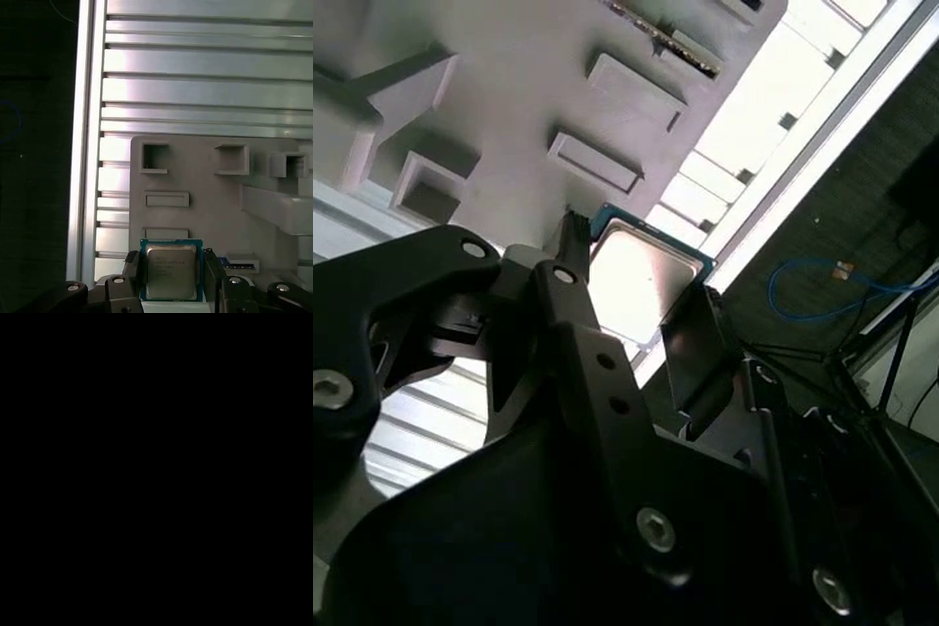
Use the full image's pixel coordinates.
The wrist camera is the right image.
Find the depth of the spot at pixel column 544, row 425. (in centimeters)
~8.0 centimeters

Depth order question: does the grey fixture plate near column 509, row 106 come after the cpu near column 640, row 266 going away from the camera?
yes

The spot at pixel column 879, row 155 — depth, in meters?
~1.191 meters

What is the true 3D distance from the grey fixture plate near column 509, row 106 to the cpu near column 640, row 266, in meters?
~0.191 meters

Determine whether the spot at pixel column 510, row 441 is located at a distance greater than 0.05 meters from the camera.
yes

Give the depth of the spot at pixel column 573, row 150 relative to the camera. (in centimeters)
~29.9 centimeters

